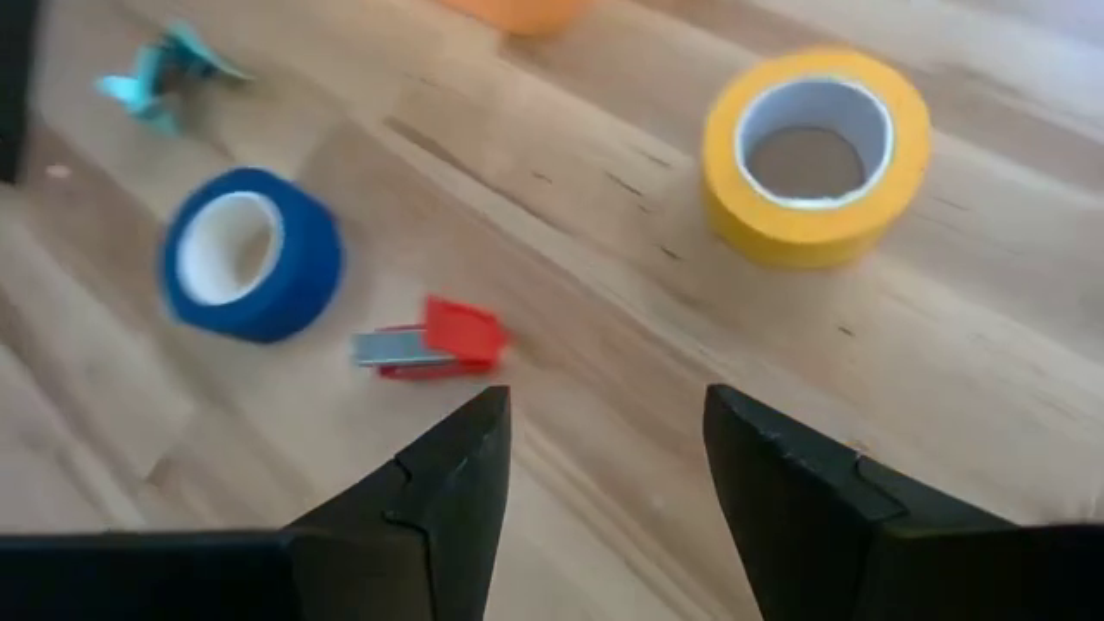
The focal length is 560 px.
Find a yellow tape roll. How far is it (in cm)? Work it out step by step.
Location: (825, 88)
Edge pixels: (816, 49), (816, 266)
Span in the image = 266 - 49 = 217 px
Physical span: about 6.4 cm
Distance from the camera = focal length * physical span / span in the image = 560 * 6.4 / 217 = 16.5 cm
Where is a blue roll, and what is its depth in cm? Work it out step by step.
Location: (247, 209)
Edge pixels: (168, 231), (339, 278)
Span in the image = sqrt((339 - 168)^2 + (278 - 231)^2) = 177 px
Physical span: about 6.7 cm
Distance from the camera = focal length * physical span / span in the image = 560 * 6.7 / 177 = 21.2 cm
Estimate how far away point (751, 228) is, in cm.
15.8
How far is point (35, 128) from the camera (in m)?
0.281
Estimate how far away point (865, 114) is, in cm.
16.4
